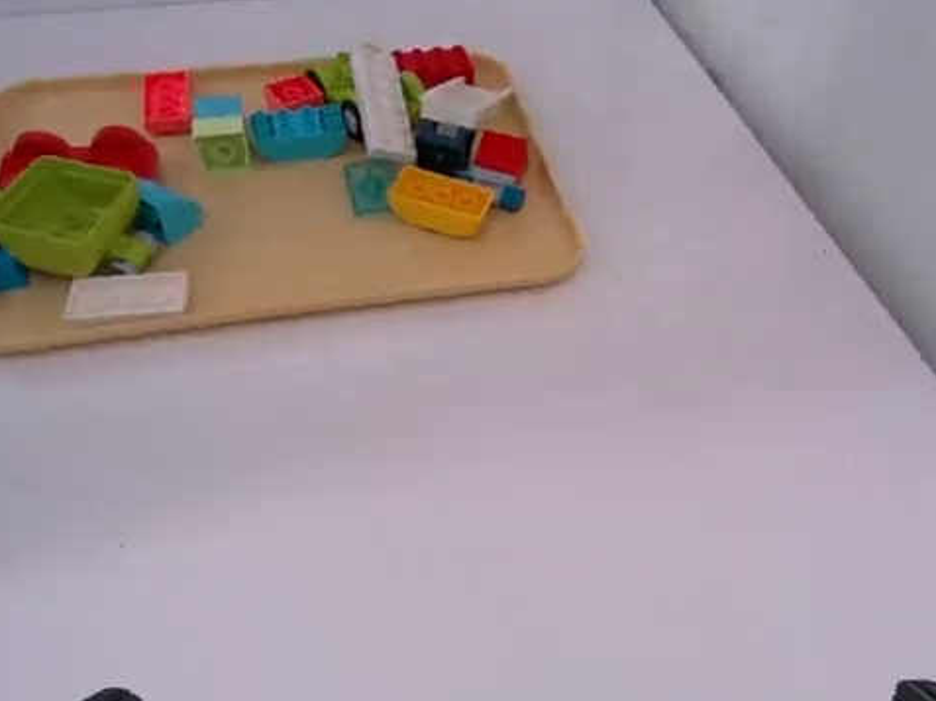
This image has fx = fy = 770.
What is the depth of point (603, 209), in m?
0.542
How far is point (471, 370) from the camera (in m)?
0.447
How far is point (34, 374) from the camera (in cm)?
42.4
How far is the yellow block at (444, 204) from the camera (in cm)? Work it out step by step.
Real size ≈ 6.4 cm
Endpoints: (389, 189), (483, 215)
Size in the image = √((483 − 389)² + (215 − 189)²) = 98 px
Depth = focal length × real size / size in the image = 770 × 6.4 / 98 = 50.3 cm
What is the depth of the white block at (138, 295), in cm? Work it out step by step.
Real size ≈ 6.5 cm
Endpoints: (68, 301), (187, 291)
Size in the image = √((187 − 68)² + (301 − 291)²) = 119 px
Depth = focal length × real size / size in the image = 770 × 6.5 / 119 = 42.1 cm
